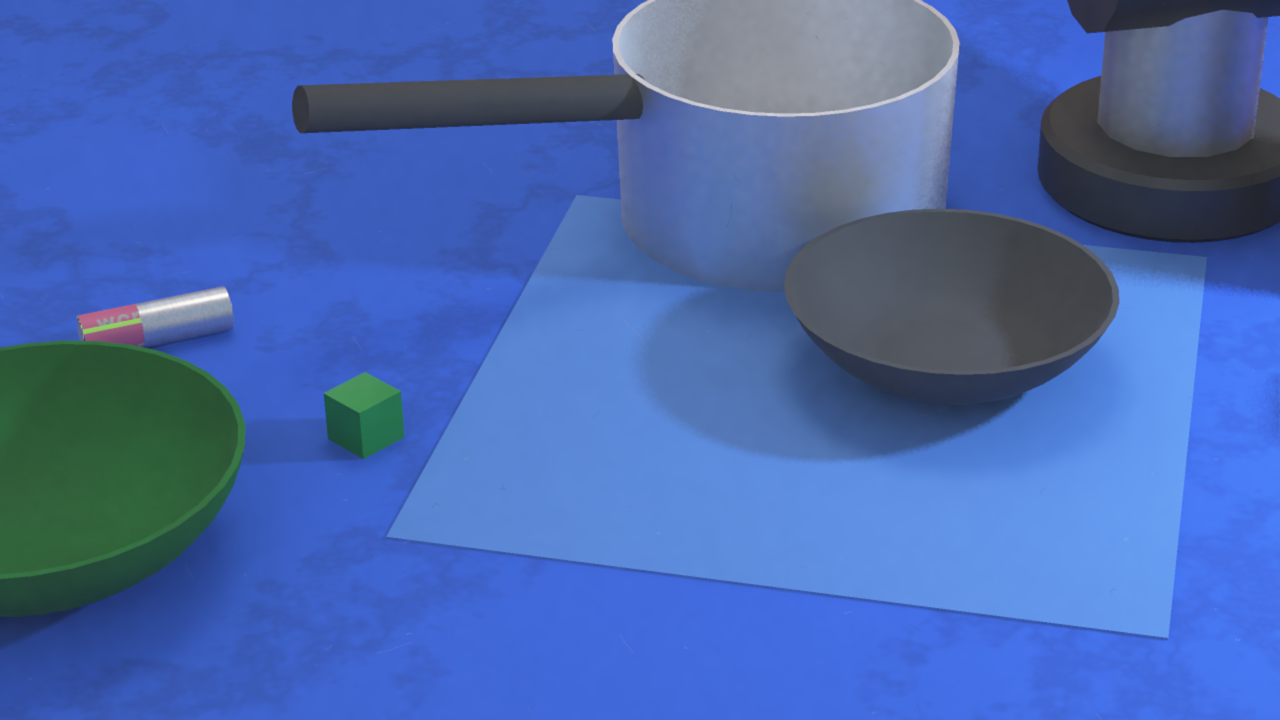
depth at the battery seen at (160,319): 1.18 metres
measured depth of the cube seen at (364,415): 1.10 metres
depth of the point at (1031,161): 1.34 metres
